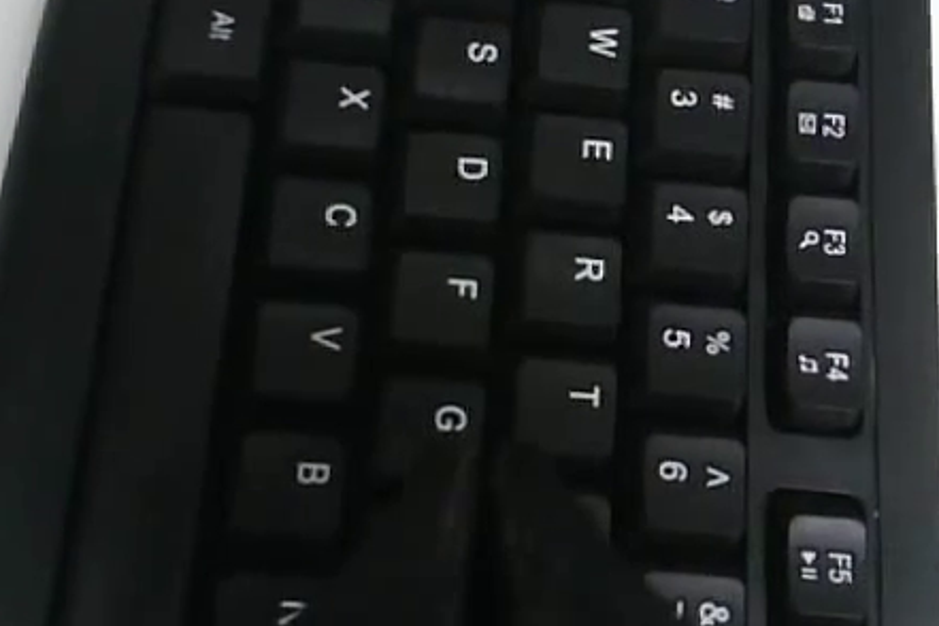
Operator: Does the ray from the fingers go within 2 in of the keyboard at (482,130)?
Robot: Yep.
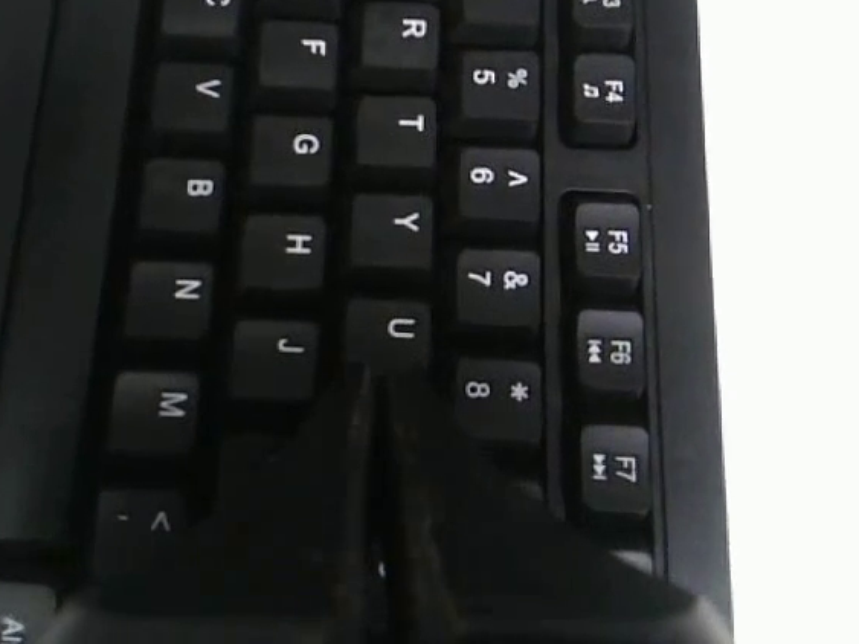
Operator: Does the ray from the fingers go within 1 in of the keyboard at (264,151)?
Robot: Nope.
